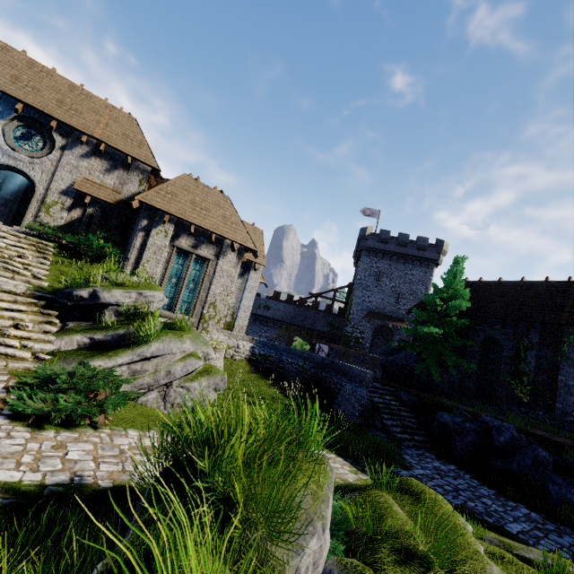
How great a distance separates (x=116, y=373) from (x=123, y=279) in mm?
4117

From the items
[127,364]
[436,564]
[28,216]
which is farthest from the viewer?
[28,216]

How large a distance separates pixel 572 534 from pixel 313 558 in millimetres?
10712

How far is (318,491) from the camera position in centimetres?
339

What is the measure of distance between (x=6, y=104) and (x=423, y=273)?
41246mm

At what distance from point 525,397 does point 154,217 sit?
76.1 ft

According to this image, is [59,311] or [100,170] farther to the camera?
[100,170]

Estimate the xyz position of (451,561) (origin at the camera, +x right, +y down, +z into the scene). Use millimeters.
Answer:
(2511, 4194, 4379)

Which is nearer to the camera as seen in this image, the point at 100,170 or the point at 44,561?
the point at 44,561

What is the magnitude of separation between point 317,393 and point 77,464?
13.6m

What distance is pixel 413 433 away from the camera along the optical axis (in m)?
13.7

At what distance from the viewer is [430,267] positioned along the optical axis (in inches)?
1532

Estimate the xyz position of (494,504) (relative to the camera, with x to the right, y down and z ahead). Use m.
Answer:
(6.49, 6.80, 8.97)

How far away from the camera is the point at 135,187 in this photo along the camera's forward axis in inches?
664

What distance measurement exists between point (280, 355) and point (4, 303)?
45.2 ft

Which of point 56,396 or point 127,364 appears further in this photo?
point 127,364

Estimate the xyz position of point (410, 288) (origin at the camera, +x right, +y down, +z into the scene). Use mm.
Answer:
(16650, 182, 38750)

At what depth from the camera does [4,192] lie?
17750 millimetres

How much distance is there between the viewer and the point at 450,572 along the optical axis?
4.23 meters

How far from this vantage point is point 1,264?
32.0 ft

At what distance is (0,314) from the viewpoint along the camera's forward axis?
779cm

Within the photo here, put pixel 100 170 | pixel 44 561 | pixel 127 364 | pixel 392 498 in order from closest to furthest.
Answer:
pixel 44 561, pixel 392 498, pixel 127 364, pixel 100 170

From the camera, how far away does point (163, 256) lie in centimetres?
1502
